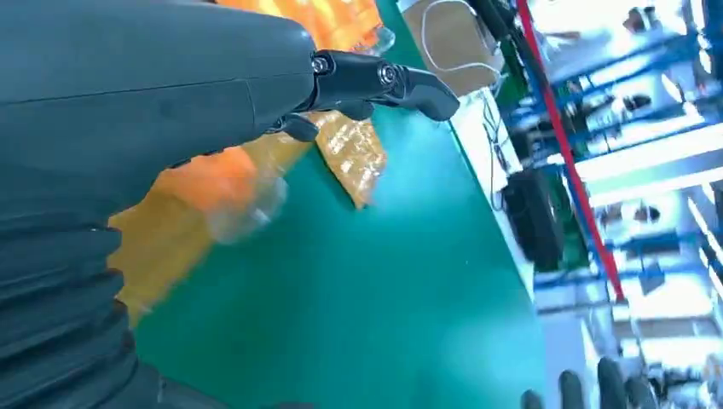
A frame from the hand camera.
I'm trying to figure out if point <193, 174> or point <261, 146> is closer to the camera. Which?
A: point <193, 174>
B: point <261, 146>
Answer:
A
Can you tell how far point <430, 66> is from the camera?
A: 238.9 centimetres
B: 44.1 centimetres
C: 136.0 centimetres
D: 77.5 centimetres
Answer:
D
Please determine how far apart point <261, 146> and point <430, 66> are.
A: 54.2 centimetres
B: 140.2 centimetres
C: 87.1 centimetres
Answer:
A
